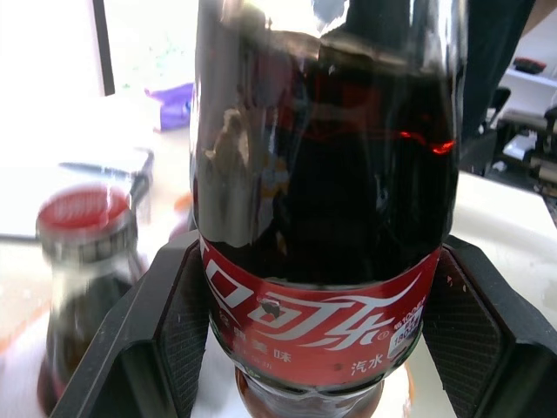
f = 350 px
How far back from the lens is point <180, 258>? 7 centimetres.
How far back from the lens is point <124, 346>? 6 centimetres.
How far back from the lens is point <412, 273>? 6 centimetres.
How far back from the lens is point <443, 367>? 7 centimetres.
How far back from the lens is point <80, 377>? 5 centimetres.
